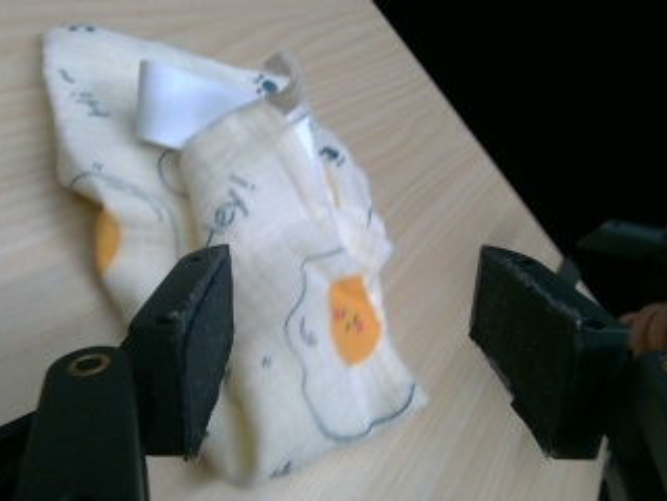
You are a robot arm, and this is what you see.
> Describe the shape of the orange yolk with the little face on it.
It is a rounded, slightly elongated oval.
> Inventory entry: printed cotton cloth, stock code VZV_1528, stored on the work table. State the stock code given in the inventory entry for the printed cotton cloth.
VZV_1528
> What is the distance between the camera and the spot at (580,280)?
0.422 m.
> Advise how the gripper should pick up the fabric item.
Pinch a raised fold gently.
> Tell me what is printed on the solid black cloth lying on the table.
The cloth is not solid black; it is cream-coloured, with fried eggs and short words printed on it.
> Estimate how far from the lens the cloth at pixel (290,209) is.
0.179 m.
